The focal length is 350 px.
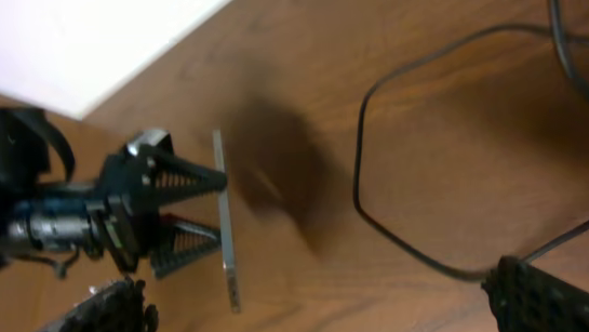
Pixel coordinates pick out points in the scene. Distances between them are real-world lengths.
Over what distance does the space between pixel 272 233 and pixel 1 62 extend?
0.785 m

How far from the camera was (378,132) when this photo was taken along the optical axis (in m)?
0.363

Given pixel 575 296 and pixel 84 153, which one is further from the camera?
pixel 84 153

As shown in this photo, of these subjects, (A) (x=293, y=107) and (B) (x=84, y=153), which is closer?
(A) (x=293, y=107)

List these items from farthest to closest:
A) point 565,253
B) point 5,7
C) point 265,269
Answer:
point 5,7, point 265,269, point 565,253

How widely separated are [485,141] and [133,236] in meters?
0.304

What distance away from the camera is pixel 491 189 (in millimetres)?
279

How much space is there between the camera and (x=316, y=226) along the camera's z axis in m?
0.382

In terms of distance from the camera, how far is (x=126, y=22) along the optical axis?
686mm

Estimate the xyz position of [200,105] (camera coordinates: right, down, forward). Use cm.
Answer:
(-16.0, -10.4, 60.4)

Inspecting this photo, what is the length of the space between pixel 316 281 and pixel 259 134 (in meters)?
0.214

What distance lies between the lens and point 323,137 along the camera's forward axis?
1.340 ft

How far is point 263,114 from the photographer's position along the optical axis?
491 millimetres

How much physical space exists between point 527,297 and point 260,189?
38.8 centimetres

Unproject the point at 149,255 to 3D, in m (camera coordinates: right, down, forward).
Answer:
(-0.137, 0.085, 0.335)

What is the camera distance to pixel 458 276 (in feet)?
0.910

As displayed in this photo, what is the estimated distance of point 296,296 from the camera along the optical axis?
37.3 centimetres

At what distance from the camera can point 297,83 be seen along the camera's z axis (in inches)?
18.16

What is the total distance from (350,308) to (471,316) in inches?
4.25

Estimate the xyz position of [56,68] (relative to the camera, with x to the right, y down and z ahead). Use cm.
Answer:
(-54.6, -22.4, 81.4)

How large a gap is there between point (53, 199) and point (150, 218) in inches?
3.10

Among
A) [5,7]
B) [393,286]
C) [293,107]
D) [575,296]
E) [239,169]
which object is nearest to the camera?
[575,296]

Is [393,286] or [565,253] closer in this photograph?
[565,253]
